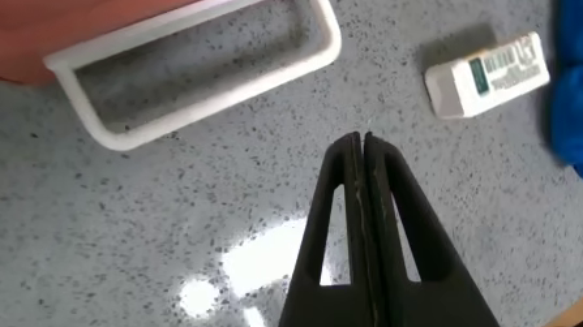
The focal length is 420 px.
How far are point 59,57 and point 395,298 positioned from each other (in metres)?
0.189

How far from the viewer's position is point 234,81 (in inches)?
10.95

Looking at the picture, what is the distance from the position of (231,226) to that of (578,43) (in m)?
0.310

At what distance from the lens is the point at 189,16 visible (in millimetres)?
213

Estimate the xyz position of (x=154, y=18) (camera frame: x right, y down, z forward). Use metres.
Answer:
(-0.064, -0.068, 0.205)

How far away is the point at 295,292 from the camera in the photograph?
7.9cm

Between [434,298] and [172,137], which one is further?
[172,137]

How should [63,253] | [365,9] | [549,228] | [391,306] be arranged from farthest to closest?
1. [549,228]
2. [365,9]
3. [63,253]
4. [391,306]

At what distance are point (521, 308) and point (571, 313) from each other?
125mm

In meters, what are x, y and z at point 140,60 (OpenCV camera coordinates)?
(-0.090, -0.062, 0.262)

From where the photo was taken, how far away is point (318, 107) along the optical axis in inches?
11.63

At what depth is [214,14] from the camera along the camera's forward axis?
9.21 inches

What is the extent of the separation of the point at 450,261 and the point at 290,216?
0.219 metres

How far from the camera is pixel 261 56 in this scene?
282 millimetres

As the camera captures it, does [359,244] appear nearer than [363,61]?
Yes

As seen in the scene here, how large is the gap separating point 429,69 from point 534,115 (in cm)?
11.8

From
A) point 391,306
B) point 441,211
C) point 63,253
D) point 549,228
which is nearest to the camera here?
point 391,306

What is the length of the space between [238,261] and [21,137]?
0.146 meters

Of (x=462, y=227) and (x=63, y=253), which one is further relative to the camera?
(x=462, y=227)

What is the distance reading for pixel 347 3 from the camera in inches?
11.63

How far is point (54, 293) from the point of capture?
10.16 inches

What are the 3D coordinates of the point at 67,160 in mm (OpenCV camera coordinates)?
(-129, -1, 255)

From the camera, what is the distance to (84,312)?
263 mm
